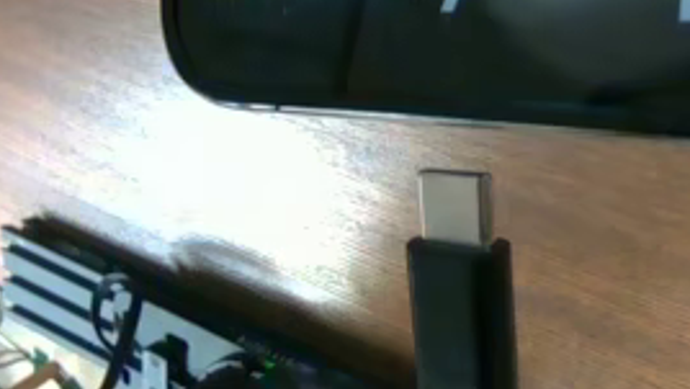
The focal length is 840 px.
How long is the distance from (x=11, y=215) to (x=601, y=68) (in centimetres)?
52.7

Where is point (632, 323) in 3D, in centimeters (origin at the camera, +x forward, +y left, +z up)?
(32.1, -11.5, -5.2)

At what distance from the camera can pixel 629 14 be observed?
6.5 centimetres

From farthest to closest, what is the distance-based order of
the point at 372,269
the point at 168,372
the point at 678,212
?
the point at 168,372 → the point at 372,269 → the point at 678,212

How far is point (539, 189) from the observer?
0.330 meters

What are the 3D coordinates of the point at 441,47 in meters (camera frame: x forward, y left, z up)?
(0.075, -0.009, 0.013)

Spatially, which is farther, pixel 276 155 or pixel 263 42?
pixel 276 155

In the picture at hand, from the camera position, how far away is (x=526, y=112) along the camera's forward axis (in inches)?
2.81

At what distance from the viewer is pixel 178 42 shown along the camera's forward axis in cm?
8.9

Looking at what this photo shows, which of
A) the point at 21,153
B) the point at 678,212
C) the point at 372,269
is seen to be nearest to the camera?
the point at 678,212

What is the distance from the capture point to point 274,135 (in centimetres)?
40.5

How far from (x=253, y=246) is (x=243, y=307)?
37mm

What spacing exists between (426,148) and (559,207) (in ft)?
0.212

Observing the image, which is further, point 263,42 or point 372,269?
point 372,269

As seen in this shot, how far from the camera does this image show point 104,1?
17.63 inches

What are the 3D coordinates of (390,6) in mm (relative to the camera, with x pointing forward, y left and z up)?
(77, -4, 17)

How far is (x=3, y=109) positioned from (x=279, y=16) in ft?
1.563

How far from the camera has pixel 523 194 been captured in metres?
0.335

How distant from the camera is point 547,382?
0.351m

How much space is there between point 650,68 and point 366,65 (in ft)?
0.087

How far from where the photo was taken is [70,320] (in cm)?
50.5

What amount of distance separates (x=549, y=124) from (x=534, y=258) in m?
0.278
